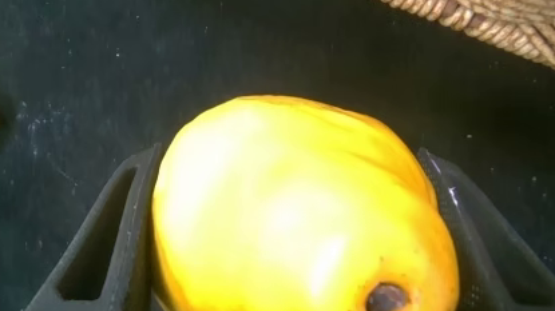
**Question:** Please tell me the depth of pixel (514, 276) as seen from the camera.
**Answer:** ~8.4 cm.

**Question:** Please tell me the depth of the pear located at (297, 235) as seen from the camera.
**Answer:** ~7.0 cm.

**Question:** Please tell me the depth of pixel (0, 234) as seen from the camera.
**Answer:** ~14.4 cm.

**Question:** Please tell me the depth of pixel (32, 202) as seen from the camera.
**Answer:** ~14.3 cm.

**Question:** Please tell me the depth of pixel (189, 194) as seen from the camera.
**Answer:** ~8.7 cm.

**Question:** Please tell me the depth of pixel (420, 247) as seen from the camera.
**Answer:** ~6.9 cm.

